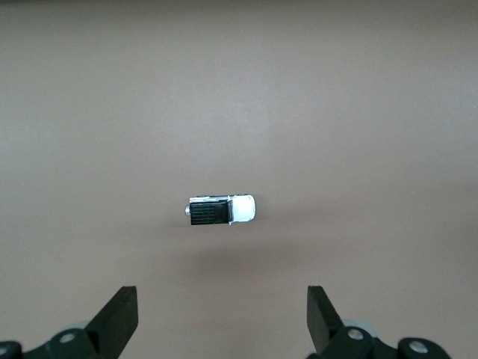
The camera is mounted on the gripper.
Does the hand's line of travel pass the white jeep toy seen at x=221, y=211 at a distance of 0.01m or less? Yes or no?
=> no
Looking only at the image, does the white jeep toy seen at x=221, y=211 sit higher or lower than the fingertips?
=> higher
